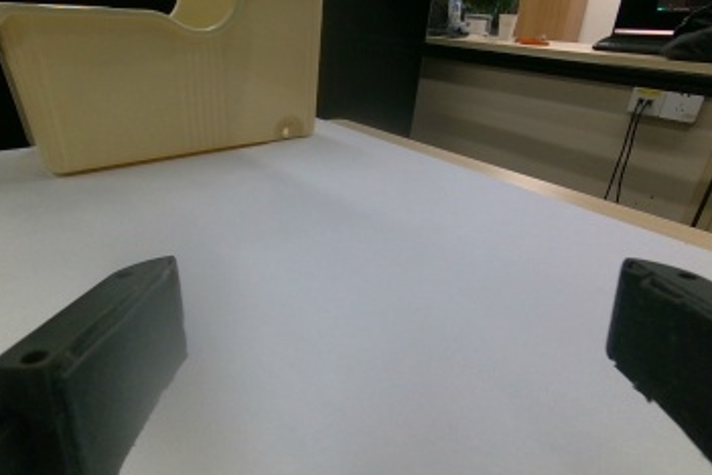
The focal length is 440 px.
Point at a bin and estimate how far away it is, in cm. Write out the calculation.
Position in the image: (157, 78)
Endpoints: (11, 88), (318, 85)
Size in pixels = √((318 - 11)² + (88 - 85)²) = 307 px
Actual size ≈ 33.3 cm
Depth = focal length · actual size / size in pixels = 440 · 33.3 / 307 = 47.7 cm
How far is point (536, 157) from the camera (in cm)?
165.7
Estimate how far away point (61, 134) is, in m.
0.43
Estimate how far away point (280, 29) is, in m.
0.53
